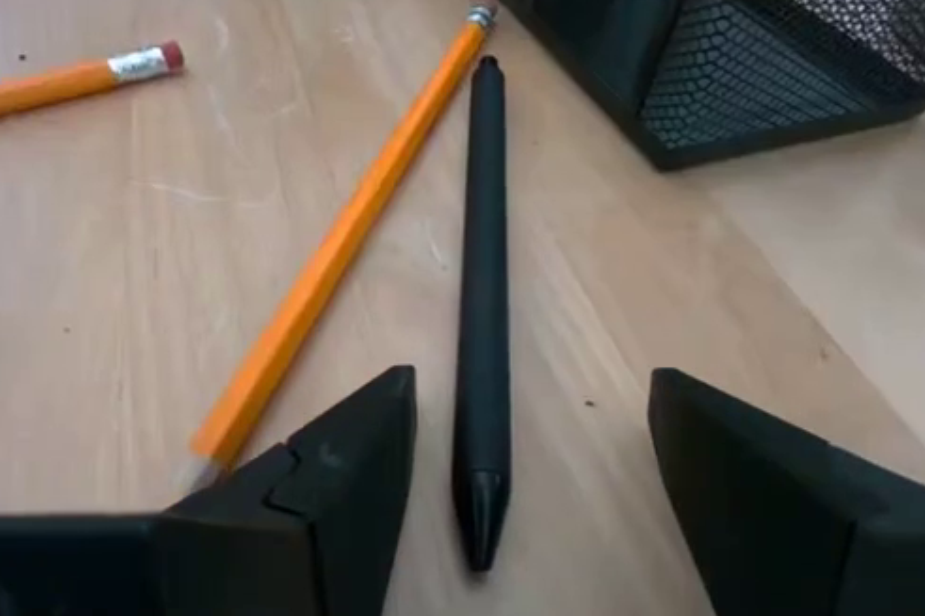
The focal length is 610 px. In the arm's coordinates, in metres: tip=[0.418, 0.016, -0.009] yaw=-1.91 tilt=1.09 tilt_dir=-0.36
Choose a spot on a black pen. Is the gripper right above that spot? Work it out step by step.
Black pen: pixel (479, 285)
Spot straight below the gripper: (526, 410)
Error right in the picture ≈ -0.009 m
Error up in the picture ≈ 0.026 m
Picture right, in the arm's axes = (cos(yaw), sin(yaw)) = (cos(-1.91), sin(-1.91)) = (-0.333, -0.943)
Picture up, in the arm's axes = (-sin(yaw), cos(yaw)) = (0.943, -0.333)
Move = error right · picture right + error up · picture up = -0.009 · (-0.333, -0.943) + 0.026 · (0.943, -0.333) = (0.028, 0.000) m
Goal = tip + move = (0.418, 0.016) + (0.028, 0.000) = (0.446, 0.016) m
Distance to move = √(0.028² + 0.000²) = 0.028 m
Lined up (within 0.02 m)? 0.028 ≥ 0.02, so no
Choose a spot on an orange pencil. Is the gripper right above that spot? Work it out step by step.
Orange pencil: pixel (338, 245)
Spot straight below the gripper: (526, 410)
Error right in the picture ≈ -0.040 m
Error up in the picture ≈ 0.036 m
Picture right, in the arm's axes = (cos(yaw), sin(yaw)) = (cos(-1.91), sin(-1.91)) = (-0.333, -0.943)
Picture up, in the arm's axes = (-sin(yaw), cos(yaw)) = (0.943, -0.333)
Move = error right · picture right + error up · picture up = -0.040 · (-0.333, -0.943) + 0.036 · (0.943, -0.333) = (0.047, 0.026) m
Goal = tip + move = (0.418, 0.016) + (0.047, 0.026) = (0.465, 0.042) m
Distance to move = √(0.047² + 0.026²) = 0.054 m
Lined up (within 0.02 m)? 0.054 ≥ 0.02, so no
